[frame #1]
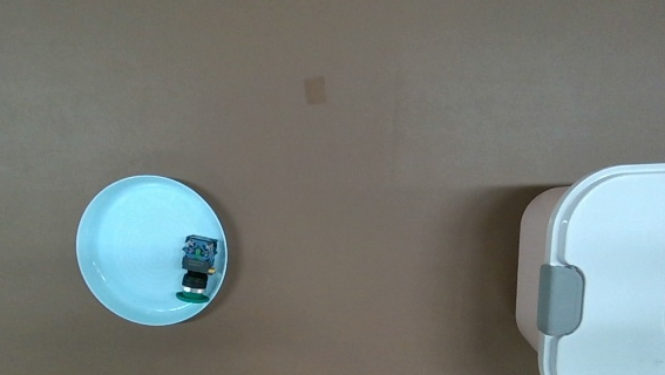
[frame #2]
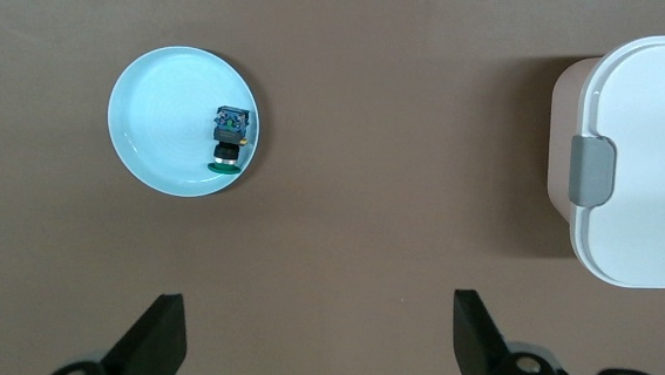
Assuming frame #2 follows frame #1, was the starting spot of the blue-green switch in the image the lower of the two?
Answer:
yes
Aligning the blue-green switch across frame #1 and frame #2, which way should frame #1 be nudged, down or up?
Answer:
up
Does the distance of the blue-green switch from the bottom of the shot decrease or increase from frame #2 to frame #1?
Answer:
decrease
